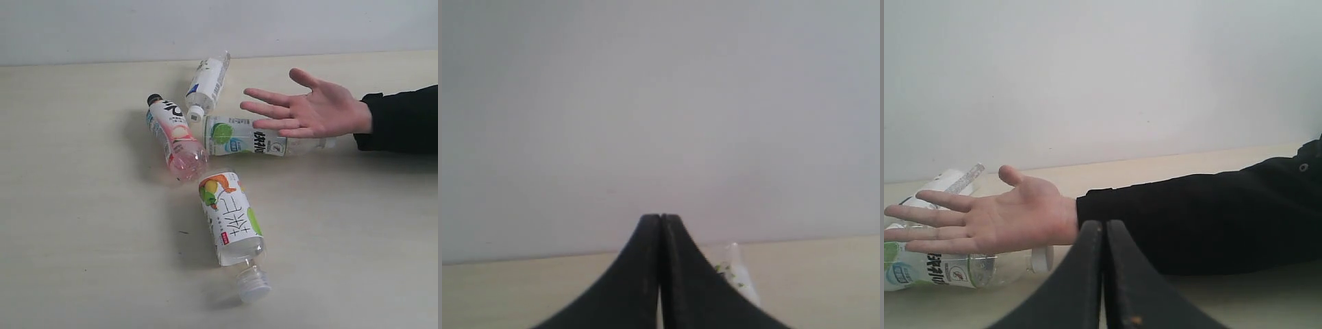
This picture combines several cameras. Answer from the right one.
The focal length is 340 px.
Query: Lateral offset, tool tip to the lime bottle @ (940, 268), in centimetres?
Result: The sideways correction needed to align the end effector with the lime bottle @ (940, 268) is 17.8 centimetres to the left.
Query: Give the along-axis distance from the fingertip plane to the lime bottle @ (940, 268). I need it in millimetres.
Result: Counting only the direction the gripper points, the lime bottle @ (940, 268) is ahead of the jaw tips by 212 millimetres.
